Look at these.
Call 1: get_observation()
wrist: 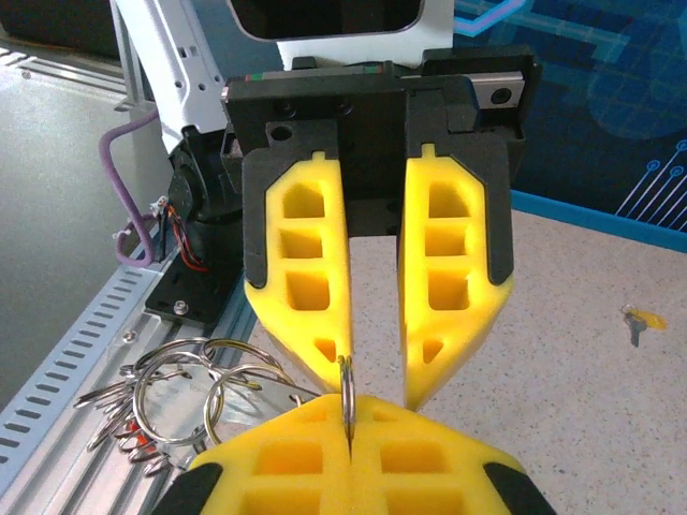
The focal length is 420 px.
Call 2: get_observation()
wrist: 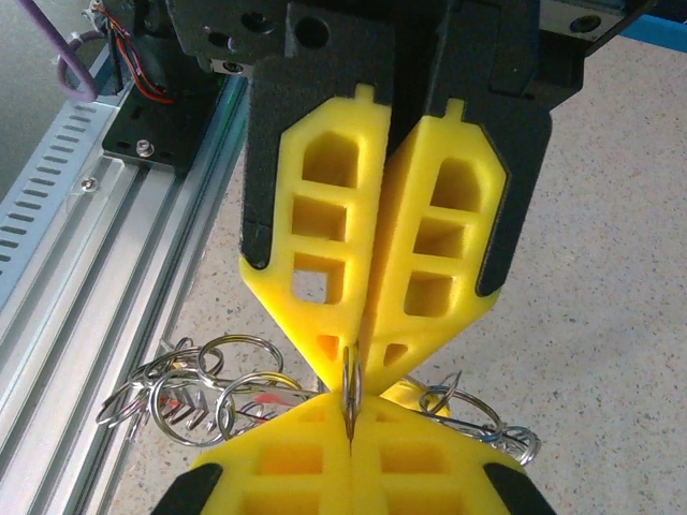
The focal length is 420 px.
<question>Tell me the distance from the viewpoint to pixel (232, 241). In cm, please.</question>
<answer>32.3</answer>
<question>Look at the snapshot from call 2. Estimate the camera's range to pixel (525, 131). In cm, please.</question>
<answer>8.1</answer>
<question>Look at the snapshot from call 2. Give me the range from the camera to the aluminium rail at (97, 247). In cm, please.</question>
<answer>30.6</answer>
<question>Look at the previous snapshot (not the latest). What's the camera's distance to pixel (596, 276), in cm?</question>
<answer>56.3</answer>
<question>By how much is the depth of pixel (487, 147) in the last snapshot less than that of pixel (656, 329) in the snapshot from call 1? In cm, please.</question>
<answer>42.6</answer>
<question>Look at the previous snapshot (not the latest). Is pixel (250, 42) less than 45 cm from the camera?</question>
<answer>no</answer>
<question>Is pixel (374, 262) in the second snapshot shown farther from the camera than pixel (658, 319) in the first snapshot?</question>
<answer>no</answer>
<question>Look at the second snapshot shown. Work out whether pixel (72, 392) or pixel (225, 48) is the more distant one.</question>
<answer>pixel (72, 392)</answer>
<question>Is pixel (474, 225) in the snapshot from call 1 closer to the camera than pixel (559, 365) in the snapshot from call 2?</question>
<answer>yes</answer>
